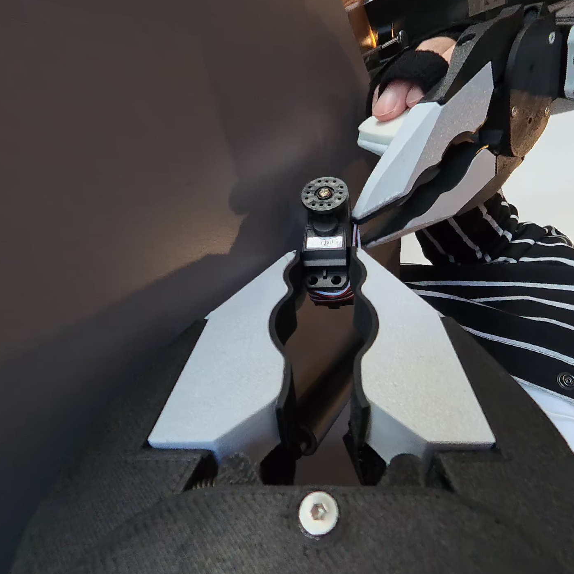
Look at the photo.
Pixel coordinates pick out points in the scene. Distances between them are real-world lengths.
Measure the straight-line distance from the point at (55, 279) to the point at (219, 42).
10.4 centimetres

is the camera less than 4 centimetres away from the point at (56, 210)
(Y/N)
N

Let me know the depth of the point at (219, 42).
12.6 centimetres

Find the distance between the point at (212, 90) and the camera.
12.2 centimetres

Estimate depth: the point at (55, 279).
8.0 centimetres

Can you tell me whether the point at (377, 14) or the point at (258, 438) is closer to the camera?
the point at (258, 438)

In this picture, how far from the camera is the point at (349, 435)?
21.2 centimetres

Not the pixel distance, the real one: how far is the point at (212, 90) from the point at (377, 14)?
508.6 centimetres

